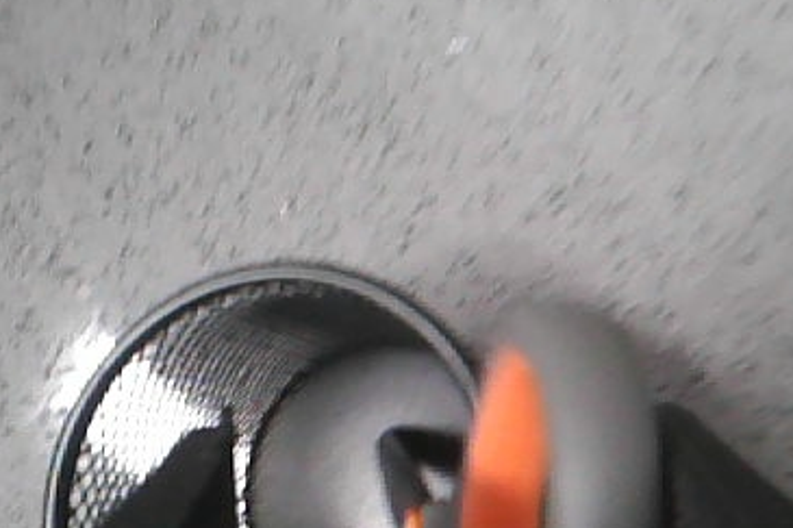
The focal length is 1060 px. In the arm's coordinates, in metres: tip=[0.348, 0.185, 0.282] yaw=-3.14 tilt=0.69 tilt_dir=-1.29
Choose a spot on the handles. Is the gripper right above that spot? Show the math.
Handles: at (572, 468)
Where the gripper would land: (451, 495)
Offset right in the image: about 0.015 m
Offset up in the image: about 0.002 m
Image right, in the arm's axes = (cos(yaw), sin(yaw)) = (cos(-3.14), sin(-3.14)) = (-1.000, -0.002)
Image up, in the arm's axes = (-sin(yaw), cos(yaw)) = (0.002, -1.000)
Move = offset right * image right + offset up * image up = 0.015 * (-1.000, -0.002) + 0.002 * (0.002, -1.000) = (-0.015, -0.002) m
Target = tip + move = (0.348, 0.185) + (-0.015, -0.002) = (0.333, 0.183) m
Distance to move = sqrt((-0.015)^2 + (-0.002)^2) = 0.015 m
Lined up (within 0.02 m)? 0.015 < 0.02, so yes
